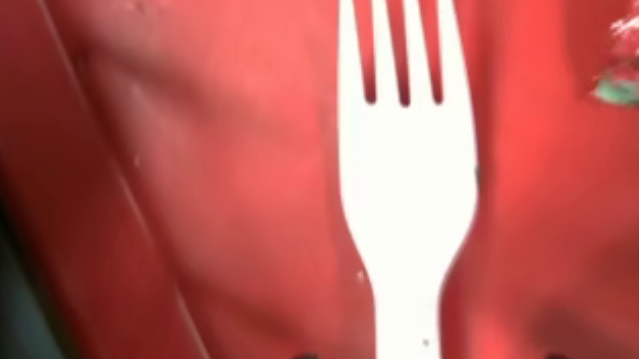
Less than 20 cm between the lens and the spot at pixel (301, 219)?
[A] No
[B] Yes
B
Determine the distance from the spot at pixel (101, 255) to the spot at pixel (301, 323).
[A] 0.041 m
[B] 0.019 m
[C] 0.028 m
A
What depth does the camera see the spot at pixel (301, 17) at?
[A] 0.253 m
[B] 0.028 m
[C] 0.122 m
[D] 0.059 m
C
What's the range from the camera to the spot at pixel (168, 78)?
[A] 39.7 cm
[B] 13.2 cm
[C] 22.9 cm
B
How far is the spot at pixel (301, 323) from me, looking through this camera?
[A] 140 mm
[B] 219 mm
A
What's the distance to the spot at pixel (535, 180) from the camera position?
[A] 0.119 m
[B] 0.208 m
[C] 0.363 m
A
